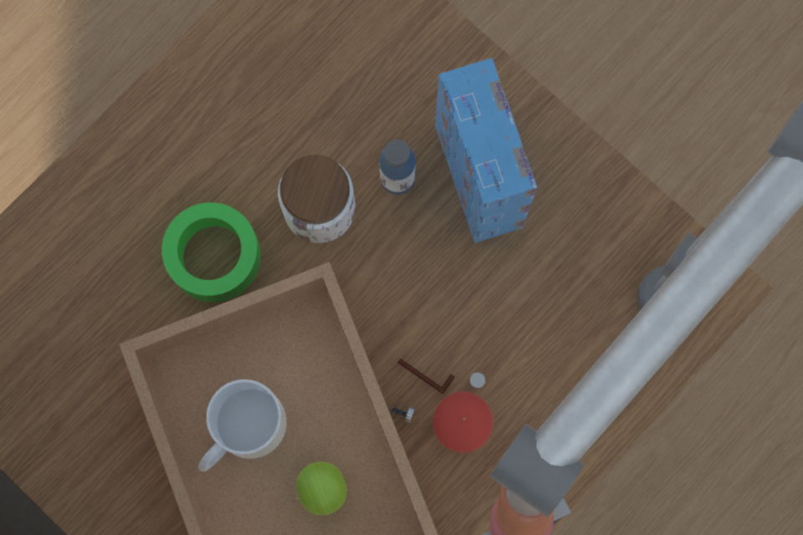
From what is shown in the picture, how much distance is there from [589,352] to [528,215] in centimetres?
18.3

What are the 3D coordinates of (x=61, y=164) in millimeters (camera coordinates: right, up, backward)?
(-419, 127, -1821)

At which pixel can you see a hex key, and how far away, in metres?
[427, 379], 1.764 metres

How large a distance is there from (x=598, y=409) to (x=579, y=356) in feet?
1.892

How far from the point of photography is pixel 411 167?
1.727m

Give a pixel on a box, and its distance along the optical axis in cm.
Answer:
[483, 150], 161.1 cm

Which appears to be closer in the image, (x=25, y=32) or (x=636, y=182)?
(x=636, y=182)

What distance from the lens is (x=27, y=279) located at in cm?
179.4

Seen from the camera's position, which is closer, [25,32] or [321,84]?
[321,84]

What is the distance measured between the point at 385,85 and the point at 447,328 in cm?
31.5

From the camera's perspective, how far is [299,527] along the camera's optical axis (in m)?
1.734

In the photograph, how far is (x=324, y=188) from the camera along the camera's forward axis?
1.706 m

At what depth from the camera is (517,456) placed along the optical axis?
3.990 ft

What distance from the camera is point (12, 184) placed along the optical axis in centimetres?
279.4

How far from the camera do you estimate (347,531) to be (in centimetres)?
173.3

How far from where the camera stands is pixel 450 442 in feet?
5.589

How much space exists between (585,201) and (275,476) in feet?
1.644

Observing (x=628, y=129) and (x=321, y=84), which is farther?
(x=628, y=129)

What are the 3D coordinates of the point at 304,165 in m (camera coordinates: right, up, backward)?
(-0.112, 0.119, -1.711)
